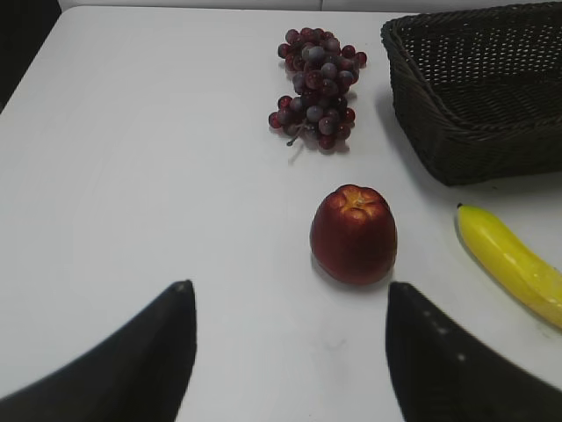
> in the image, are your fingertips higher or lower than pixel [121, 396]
Higher
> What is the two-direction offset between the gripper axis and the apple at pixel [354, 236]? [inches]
2.0 in right and 2.8 in down
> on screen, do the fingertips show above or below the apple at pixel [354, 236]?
Below
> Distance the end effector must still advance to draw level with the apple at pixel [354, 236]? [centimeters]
Approx. 19.0 cm
